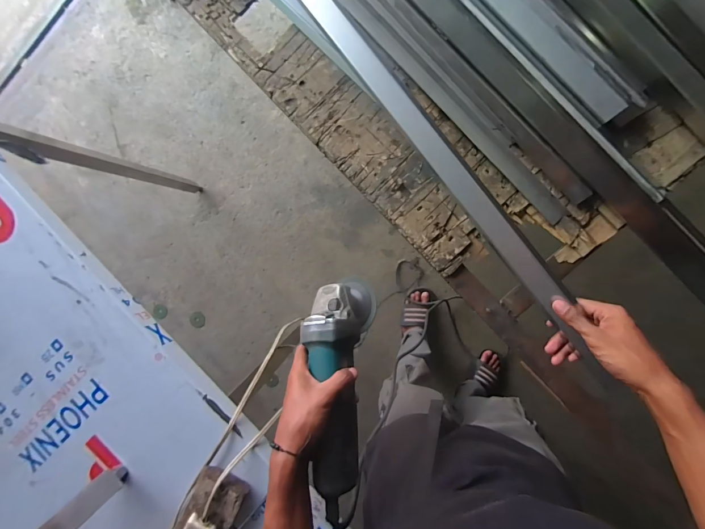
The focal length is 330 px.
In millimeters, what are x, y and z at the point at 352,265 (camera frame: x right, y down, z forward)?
(-1, 6, 1334)

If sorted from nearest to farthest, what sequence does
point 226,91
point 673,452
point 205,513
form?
point 673,452 → point 205,513 → point 226,91

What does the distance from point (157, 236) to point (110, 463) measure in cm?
107.4

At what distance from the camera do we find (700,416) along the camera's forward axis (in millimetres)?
327

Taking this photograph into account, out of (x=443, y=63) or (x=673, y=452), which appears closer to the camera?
(x=673, y=452)

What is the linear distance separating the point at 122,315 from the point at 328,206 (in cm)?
90.0

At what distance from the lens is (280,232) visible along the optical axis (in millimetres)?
1338

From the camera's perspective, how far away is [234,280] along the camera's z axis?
1.41 meters

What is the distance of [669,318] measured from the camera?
1.01 m

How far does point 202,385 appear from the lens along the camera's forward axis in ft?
1.77

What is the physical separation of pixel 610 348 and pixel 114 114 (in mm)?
1766

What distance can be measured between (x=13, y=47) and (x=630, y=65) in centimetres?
217.6

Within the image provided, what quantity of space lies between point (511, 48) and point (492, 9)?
0.06 metres

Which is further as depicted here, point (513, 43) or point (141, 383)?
point (141, 383)

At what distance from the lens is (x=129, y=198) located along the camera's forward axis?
57.76 inches

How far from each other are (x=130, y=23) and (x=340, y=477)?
1.78 m

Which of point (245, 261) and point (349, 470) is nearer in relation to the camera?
point (349, 470)

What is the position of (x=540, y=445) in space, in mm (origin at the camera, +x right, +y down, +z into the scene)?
(359, 345, 629)

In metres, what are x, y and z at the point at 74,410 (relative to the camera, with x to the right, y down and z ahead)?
(-0.474, 0.248, 0.562)

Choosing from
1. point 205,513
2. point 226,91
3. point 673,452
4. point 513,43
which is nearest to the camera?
point 673,452

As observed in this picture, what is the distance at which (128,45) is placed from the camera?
1338mm

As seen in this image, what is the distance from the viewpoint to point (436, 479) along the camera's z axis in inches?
17.32

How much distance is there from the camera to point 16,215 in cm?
53.9
